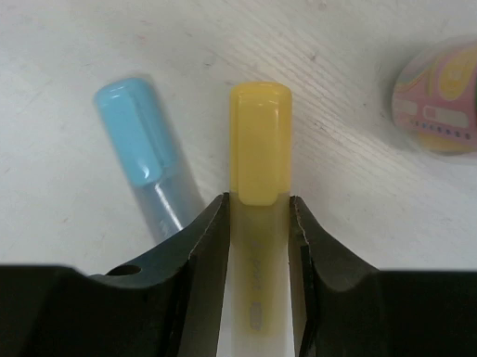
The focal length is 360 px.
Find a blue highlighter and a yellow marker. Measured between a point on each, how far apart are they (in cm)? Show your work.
Blue highlighter: pixel (150, 157), depth ≈ 15.5 cm
Yellow marker: pixel (260, 104), depth ≈ 14.2 cm
Difference in the image plane ≈ 5.1 cm
Depth difference = 15.5 − 14.2 = 1.3 cm
Total distance = √(difference in the image plane² + depth difference²) = √(5.1² + 1.3²) = 5.3 cm
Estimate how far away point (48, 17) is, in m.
0.163
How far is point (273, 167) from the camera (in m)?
0.147
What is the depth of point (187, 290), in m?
0.071
